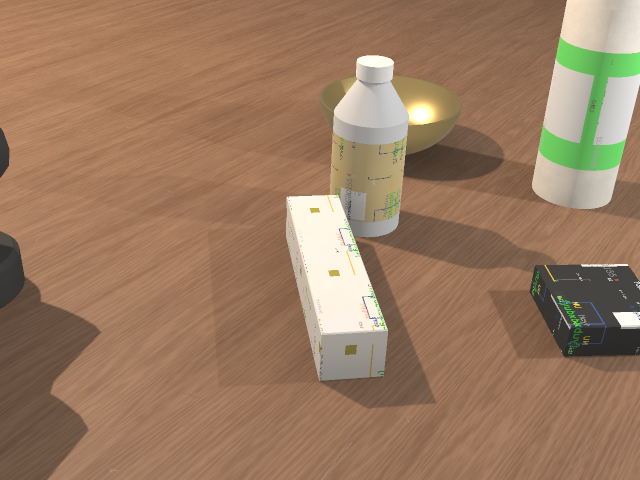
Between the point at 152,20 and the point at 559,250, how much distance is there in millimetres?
793

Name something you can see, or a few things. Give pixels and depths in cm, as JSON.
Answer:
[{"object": "box", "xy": [590, 307], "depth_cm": 58.2}]

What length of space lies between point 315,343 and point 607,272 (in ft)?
0.783

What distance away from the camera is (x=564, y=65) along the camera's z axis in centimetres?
72.2

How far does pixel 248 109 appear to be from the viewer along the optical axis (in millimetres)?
950

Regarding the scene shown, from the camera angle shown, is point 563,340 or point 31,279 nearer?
point 563,340

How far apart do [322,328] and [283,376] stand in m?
0.047

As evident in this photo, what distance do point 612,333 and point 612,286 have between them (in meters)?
0.052

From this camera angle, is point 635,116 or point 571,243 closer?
point 571,243

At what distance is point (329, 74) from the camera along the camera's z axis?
3.495ft

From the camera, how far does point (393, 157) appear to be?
0.676m

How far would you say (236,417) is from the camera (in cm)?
51.0

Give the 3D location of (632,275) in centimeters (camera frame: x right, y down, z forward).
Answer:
(23.8, 2.7, 62.1)

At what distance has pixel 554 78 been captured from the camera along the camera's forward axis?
2.431ft

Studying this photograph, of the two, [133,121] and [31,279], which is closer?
[31,279]

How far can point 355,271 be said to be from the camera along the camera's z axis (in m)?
0.587

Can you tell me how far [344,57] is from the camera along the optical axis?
1.128m

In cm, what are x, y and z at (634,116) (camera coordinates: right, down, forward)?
(37.7, -14.8, 97.8)
